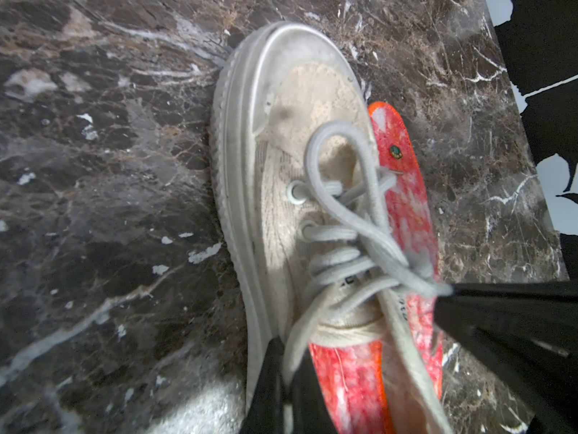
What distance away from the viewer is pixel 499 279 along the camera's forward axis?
11.50 inches

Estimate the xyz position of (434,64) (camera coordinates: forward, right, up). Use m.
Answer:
(0.297, 0.177, 0.174)

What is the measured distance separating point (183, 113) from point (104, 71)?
0.128 ft

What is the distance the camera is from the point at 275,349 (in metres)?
0.09

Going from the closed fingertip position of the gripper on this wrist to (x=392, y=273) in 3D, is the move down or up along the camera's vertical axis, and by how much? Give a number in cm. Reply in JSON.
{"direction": "up", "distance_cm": 2.9}

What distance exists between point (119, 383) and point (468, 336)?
0.15 meters

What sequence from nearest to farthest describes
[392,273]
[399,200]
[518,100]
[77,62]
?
[392,273] → [77,62] → [399,200] → [518,100]

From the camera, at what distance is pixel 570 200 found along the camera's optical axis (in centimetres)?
45.1

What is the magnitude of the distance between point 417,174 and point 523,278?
0.797 ft

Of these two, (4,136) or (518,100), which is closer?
(4,136)

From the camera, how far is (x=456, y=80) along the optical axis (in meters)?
0.32

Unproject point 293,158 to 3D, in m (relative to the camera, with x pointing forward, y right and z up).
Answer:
(0.103, 0.002, 0.023)

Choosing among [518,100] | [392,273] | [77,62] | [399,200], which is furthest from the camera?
[518,100]

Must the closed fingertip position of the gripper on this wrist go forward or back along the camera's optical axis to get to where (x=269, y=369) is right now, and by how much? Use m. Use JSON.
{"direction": "back", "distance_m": 0.019}

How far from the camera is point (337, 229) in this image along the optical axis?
9.1 cm

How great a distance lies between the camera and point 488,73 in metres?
0.38

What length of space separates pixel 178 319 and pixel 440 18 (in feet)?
1.46

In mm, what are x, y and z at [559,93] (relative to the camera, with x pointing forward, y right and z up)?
(435, 473, 202)

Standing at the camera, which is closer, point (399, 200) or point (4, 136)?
point (4, 136)

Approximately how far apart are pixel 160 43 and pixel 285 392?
0.17m

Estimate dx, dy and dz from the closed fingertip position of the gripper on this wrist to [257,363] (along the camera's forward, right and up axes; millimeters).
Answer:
(10, -11, -11)

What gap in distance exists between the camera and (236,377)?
12.8 centimetres

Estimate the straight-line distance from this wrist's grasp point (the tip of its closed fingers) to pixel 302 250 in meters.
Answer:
0.04

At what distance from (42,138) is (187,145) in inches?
2.34

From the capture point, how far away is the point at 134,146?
11.8 cm

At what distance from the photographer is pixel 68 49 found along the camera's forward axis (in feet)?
0.36

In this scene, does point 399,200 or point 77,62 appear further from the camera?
point 399,200
